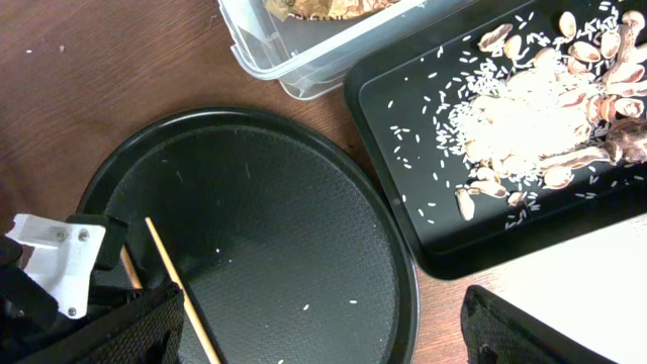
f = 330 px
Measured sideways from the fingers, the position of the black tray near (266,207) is 5.3 cm left.
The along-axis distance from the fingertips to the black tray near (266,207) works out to 20.5 cm.
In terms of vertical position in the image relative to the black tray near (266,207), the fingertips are further down.
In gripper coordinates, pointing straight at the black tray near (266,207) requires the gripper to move down.
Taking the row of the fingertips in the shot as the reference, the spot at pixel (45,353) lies below it.
